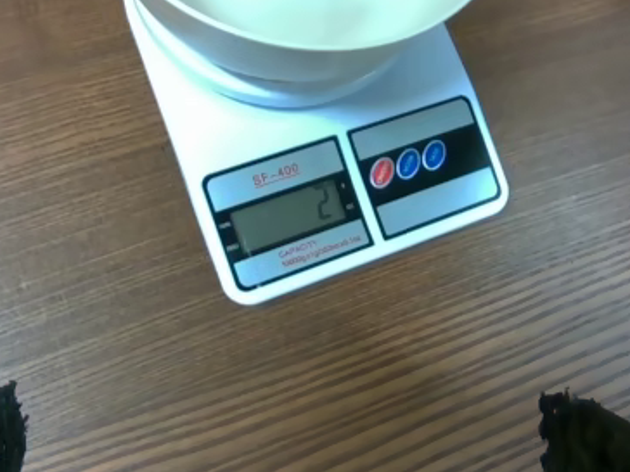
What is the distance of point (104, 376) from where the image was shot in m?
0.251

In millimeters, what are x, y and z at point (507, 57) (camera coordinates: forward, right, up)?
(320, 109, 101)

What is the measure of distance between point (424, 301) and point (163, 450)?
0.142 meters

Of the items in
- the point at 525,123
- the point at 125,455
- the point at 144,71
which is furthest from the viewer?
the point at 525,123

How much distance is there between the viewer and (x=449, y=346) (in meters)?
0.284

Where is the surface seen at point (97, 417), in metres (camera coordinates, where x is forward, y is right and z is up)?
(0.247, -0.097, -0.081)

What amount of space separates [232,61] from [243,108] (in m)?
0.052

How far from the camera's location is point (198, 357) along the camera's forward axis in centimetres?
26.0

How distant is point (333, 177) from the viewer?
0.266 metres

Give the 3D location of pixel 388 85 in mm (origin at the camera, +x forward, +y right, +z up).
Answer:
(276, 36, 74)

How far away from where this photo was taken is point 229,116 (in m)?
0.258

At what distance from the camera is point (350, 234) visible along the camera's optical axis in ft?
0.874

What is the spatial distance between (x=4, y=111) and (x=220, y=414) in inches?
6.94

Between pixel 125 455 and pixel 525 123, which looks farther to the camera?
pixel 525 123

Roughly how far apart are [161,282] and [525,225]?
0.191 m

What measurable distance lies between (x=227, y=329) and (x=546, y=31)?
0.813 ft

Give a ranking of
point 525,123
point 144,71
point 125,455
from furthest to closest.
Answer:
1. point 525,123
2. point 144,71
3. point 125,455

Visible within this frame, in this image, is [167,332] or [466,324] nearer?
[167,332]

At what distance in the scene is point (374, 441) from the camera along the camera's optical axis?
0.883 feet

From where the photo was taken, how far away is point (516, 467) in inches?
11.02

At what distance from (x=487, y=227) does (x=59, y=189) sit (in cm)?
21.5

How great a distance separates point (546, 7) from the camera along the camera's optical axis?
0.331 m

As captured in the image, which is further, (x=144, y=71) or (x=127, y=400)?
(x=144, y=71)
